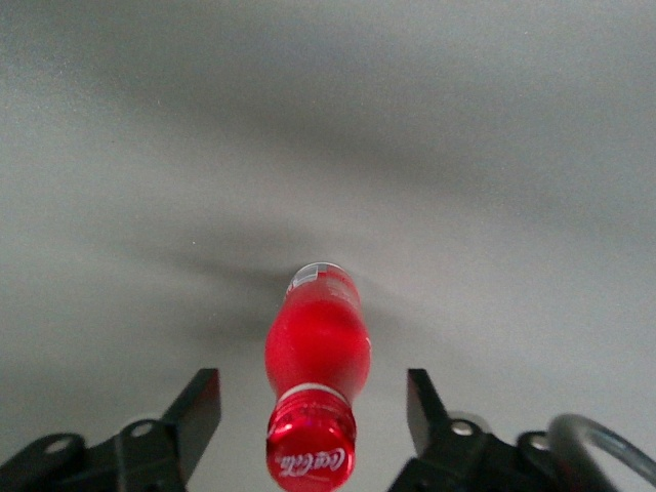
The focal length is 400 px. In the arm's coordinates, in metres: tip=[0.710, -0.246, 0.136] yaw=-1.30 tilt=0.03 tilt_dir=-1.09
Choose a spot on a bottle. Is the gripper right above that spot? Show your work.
Bottle: at (318, 351)
Spot straight below the gripper: (307, 382)
Error right in the picture ≈ 0.005 m
Error up in the picture ≈ 0.013 m
Picture right, in the arm's axes = (cos(yaw), sin(yaw)) = (cos(-1.30), sin(-1.30)) = (0.267, -0.964)
Picture up, in the arm's axes = (-sin(yaw), cos(yaw)) = (0.964, 0.267)
Move = error right × picture right + error up × picture up = 0.005 × (0.267, -0.964) + 0.013 × (0.964, 0.267) = (0.014, -0.001) m
Target = tip + move = (0.710, -0.246) + (0.014, -0.001) = (0.724, -0.247) m
Length of the move = √(0.014² + (-0.001)²) = 0.014 m
Lined up (within 0.02 m)? 0.014 < 0.02, so yes
